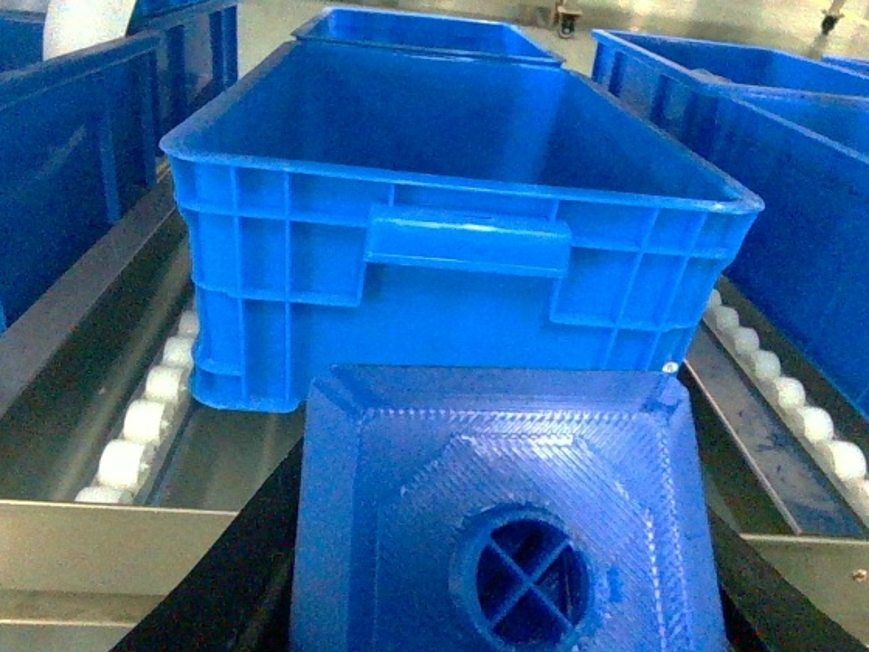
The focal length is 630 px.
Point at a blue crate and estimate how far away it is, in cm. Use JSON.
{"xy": [491, 509], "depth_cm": 6.2}
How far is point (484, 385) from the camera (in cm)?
6.8
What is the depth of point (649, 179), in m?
0.460
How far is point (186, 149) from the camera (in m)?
0.309
